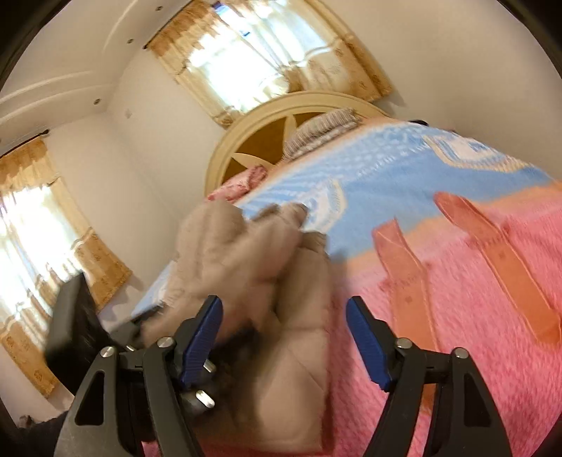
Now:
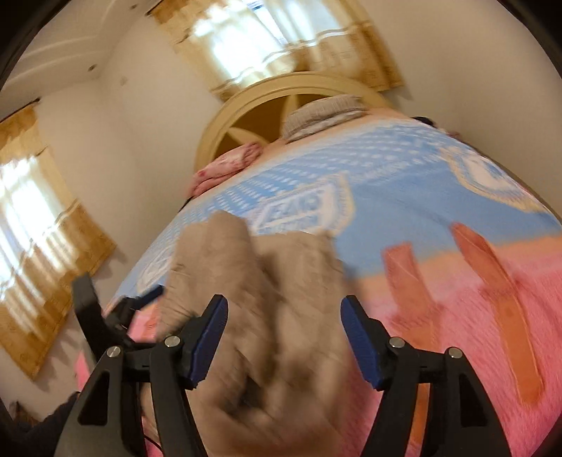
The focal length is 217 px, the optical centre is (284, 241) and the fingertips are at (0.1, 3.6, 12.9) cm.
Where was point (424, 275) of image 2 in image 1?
[410, 242]
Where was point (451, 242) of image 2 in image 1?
[435, 210]
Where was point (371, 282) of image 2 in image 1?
[362, 258]
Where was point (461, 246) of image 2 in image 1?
[445, 211]
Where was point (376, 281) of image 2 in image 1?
[366, 256]
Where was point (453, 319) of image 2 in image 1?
[443, 273]
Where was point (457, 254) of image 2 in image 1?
[442, 218]
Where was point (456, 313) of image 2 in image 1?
[445, 267]
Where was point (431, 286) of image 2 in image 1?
[418, 249]
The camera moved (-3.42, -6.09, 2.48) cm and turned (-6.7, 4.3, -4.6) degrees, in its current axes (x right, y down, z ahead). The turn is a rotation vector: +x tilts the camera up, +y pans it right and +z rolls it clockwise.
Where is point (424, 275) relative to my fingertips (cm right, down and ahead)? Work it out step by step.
Match in image 1: (410, 242)
Lens distortion: too large to triangulate
Estimated depth ≈ 23.9 cm
Right of the camera ≈ 18.3 cm
Down from the camera ≈ 4.5 cm
Offset = (right, down, depth) - fingertips = (18.3, 4.5, 23.9) - (0.1, 3.6, 12.9) = (18.2, 0.9, 11.0) cm
Between the fingers? no
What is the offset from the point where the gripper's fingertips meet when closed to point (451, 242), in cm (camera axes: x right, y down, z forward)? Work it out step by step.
Match in image 1: (435, 210)
Lens distortion: too large to triangulate
Estimated depth ≈ 24.3 cm
Right of the camera ≈ 24.0 cm
Down from the camera ≈ 0.1 cm
Offset = (right, down, depth) - fingertips = (24.0, 0.1, 24.3) - (0.1, 3.6, 12.9) = (23.9, -3.5, 11.4) cm
Between the fingers? no
